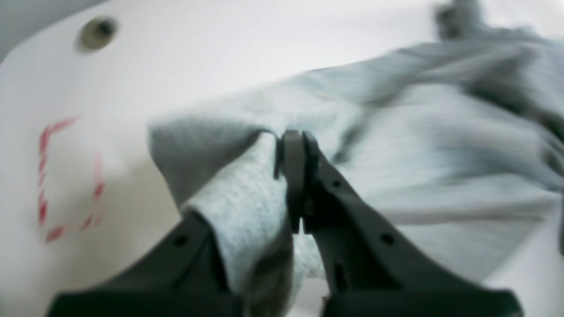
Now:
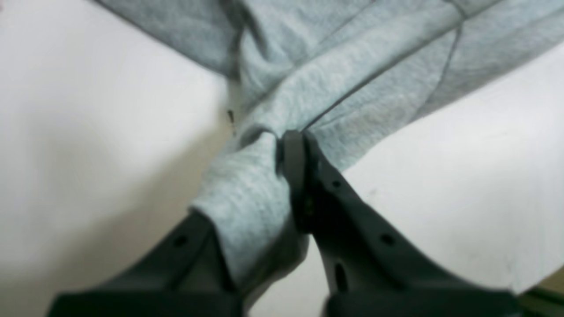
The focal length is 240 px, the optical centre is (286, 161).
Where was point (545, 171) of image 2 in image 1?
out of view
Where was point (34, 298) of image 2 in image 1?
out of view
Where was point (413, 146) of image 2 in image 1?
out of view
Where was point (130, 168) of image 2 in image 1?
out of view
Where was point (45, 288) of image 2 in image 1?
out of view
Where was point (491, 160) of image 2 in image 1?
out of view
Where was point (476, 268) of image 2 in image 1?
out of view
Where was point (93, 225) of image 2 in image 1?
out of view
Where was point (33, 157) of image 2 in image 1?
out of view
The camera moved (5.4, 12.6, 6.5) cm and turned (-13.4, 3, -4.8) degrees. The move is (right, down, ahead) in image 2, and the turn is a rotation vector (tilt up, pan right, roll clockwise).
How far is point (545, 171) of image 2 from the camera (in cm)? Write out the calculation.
Match in image 1: out of view, so can't triangulate
Depth ≈ 19.1 cm
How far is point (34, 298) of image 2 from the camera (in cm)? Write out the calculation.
Match in image 1: out of view, so can't triangulate
Depth ≈ 18.8 cm
